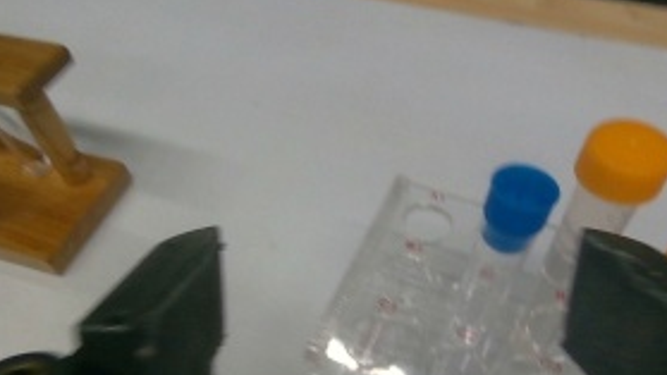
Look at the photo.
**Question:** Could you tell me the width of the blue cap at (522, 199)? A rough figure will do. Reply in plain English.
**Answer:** Something like 14 mm.

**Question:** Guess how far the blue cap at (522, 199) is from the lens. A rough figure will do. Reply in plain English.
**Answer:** The camera is 122 mm from the blue cap at (522, 199).

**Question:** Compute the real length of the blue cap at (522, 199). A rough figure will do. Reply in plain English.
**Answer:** It's 22 mm long.

